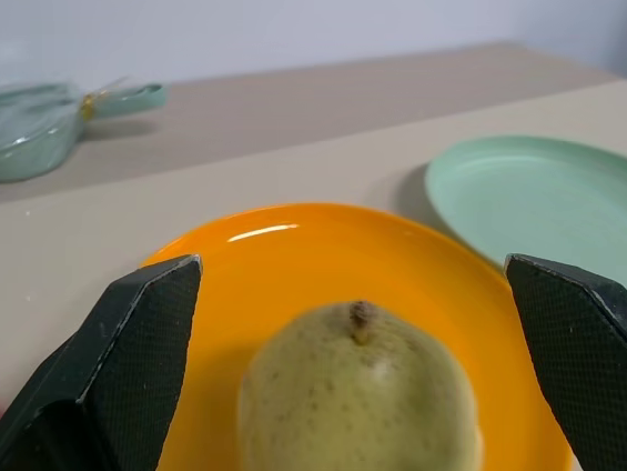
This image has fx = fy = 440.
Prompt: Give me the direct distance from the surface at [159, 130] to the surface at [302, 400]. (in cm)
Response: 33.6 centimeters

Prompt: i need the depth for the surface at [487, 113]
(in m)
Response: 0.452 meters

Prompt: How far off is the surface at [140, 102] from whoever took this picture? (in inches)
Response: 13.6 inches

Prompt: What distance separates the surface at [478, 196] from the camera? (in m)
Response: 0.309 meters

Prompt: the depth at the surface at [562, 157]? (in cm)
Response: 34.7 centimeters

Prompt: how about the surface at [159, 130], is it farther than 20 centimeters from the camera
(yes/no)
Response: yes

